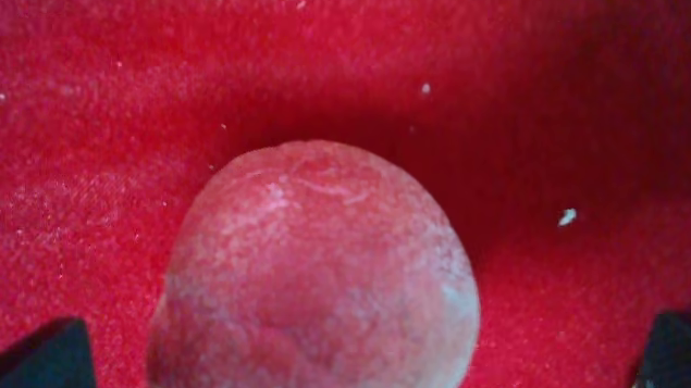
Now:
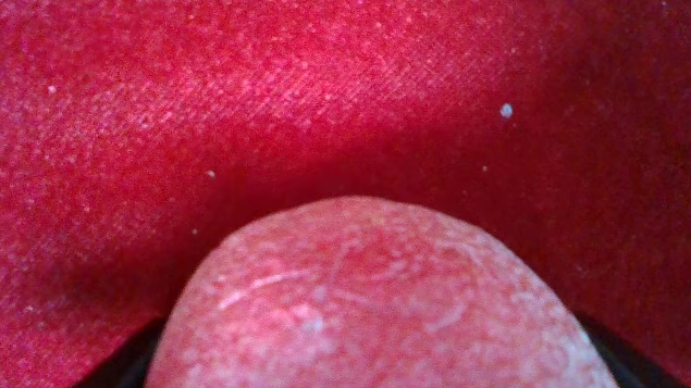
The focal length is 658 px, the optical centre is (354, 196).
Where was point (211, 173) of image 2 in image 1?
[224, 126]
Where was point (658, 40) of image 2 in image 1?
[526, 44]
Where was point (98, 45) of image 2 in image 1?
[152, 36]
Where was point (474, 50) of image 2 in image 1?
[403, 47]
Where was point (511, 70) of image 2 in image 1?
[429, 61]
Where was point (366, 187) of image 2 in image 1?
[330, 140]
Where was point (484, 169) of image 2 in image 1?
[411, 130]
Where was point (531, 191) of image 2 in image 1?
[444, 147]
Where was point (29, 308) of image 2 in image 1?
[92, 222]
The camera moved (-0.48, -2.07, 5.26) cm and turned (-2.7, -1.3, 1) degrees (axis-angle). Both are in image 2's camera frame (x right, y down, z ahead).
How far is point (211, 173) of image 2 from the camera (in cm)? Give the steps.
Same point in image 1: (224, 126)
Lens distortion: small
Without the rotation = (224, 126) rotated by (2.7, 1.3, -1) degrees = (237, 97)
Disparity in y = 97 - 173 = -76 px
Pixels from centre = 97 - 196 = -99 px
Depth = (focal length * move down - pixels from centre * move ahead) / disparity = (658 * (-2.07) - (-99) * 5.26) / (-76) = (-1362.06 - (-520.74)) / (-76) = -841.32 / (-76) = 11.1 cm
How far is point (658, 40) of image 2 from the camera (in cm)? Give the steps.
Same point in image 1: (526, 44)
Lens distortion: small
Without the rotation = (526, 44) rotated by (2.7, 1.3, -1) degrees = (541, 7)
Disparity in x = 541 - 658 = -117 px
Pixels from centre = 541 - 354 = 187 px
Depth = (focal length * move right - pixels from centre * move ahead) / disparity = (658 * (-0.48) - 187 * 5.26) / (-117) = (-315.84 - 983.62) / (-117) = -1299.46 / (-117) = 11.1 cm
